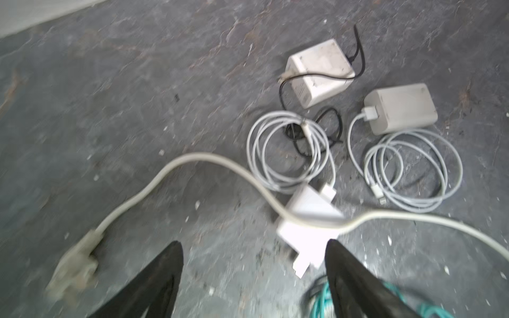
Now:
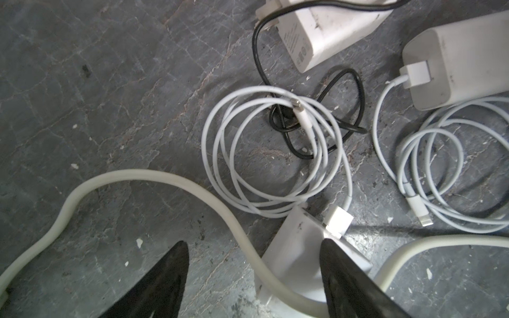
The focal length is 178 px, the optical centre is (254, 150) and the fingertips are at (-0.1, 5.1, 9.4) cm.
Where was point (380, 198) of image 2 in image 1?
[354, 187]
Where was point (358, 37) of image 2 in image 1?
[337, 92]
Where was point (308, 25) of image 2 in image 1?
[309, 84]
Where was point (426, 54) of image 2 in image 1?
[375, 103]
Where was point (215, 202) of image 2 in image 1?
[252, 178]
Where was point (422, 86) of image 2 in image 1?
[375, 120]
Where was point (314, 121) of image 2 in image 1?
[313, 133]
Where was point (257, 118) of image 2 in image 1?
[278, 131]
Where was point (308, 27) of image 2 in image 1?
[309, 85]
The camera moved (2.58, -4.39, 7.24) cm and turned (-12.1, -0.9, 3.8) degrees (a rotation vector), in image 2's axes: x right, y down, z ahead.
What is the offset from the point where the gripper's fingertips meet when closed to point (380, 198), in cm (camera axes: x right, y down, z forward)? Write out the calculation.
In image 1: (354, 187)
Lens distortion: small
Without the rotation = (354, 187) rotated by (12.1, 0.9, -3.8) degrees = (357, 142)
Parallax in y = 142 − 198 = -56 px
Pixels from centre = 142 − 150 = -8 px
Depth = (focal length × move down − pixels from centre × move ahead) ÷ parallax = (178 × (-4.39) − (-8) × 7.24) ÷ (-56) = (-781.42 − (-57.92)) ÷ (-56) = -723.5 ÷ (-56) = 12.9 cm
Right of the camera ≈ 9.1 cm
Down from the camera ≈ 3.3 cm
Offset = (right, down, depth) − fingertips = (9.1, 3.3, 12.9) − (-0.1, 5.1, 9.4) = (9.2, -1.8, 3.5) cm
Is that point where the fingertips would close? no
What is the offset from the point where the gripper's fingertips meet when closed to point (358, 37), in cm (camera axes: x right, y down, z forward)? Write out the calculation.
In image 1: (337, 92)
Lens distortion: small
Without the rotation = (337, 92) rotated by (12.1, 0.9, -3.8) degrees = (343, 40)
Parallax in x = 343 − 358 = -15 px
Pixels from centre = 343 − 254 = 89 px
Depth = (focal length × move right − pixels from centre × move ahead) ÷ parallax = (178 × 2.58 − 89 × 7.24) ÷ (-15) = (459.24 − 644.36) ÷ (-15) = -185.12 ÷ (-15) = 12.3 cm
Right of the camera ≈ 7.2 cm
Down from the camera ≈ -7.3 cm
Offset = (right, down, depth) − fingertips = (7.2, -7.3, 12.3) − (-0.1, 5.1, 9.4) = (7.3, -12.4, 2.9) cm
Is that point where the fingertips would close? no
